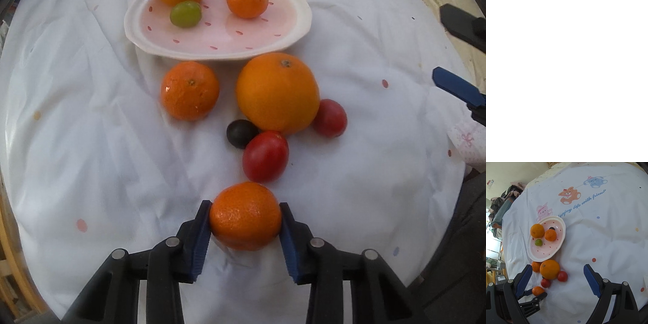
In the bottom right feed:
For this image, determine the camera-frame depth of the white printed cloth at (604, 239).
The white printed cloth at (604, 239) is at a depth of 19.3 cm.
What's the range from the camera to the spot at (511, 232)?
Relative to the camera, the spot at (511, 232) sits at a depth of 43.6 cm.
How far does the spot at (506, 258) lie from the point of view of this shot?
The spot at (506, 258) is at a depth of 38.4 cm.
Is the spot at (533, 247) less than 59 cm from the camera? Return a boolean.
True
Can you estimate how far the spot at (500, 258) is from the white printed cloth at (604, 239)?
In the real scene, the white printed cloth at (604, 239) and the spot at (500, 258) are separated by 265.9 cm, point to point.
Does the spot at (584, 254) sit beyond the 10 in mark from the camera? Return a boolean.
False
